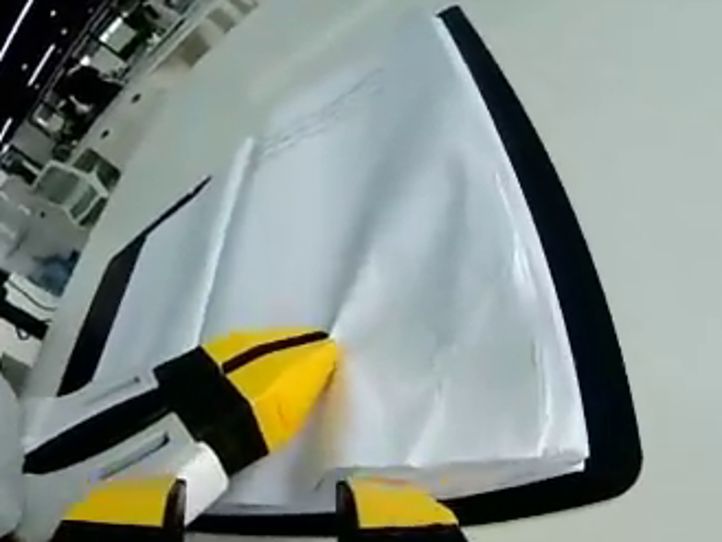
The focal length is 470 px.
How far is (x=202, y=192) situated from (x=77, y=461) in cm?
32.2

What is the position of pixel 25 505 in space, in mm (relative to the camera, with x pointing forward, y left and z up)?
(100, 98, -74)

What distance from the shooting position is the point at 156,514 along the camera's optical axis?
7.7 centimetres

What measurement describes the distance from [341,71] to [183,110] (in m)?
0.511

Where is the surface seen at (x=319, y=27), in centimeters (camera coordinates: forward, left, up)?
(49.4, 3.6, 28.7)

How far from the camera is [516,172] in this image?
18.1cm

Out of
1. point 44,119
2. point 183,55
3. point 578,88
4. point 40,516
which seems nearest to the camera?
point 40,516

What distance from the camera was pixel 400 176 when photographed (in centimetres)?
21.7

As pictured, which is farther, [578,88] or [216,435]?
[578,88]

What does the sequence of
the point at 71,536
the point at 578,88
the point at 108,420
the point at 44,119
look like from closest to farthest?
the point at 71,536
the point at 108,420
the point at 578,88
the point at 44,119

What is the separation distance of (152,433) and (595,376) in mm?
139

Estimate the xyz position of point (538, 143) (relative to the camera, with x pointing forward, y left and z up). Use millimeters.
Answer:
(183, -78, 53)

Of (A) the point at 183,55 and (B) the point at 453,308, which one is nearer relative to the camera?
(B) the point at 453,308

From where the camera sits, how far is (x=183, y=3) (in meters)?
4.279

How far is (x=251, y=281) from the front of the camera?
0.812ft

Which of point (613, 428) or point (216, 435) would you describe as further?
point (216, 435)

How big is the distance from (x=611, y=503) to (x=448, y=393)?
0.196 feet

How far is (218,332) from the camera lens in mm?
241

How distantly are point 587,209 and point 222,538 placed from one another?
192 millimetres

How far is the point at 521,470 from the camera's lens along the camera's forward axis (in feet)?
0.374

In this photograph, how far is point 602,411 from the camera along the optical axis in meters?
0.113

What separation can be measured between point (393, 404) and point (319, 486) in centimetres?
3.8

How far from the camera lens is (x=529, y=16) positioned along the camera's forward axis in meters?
0.237
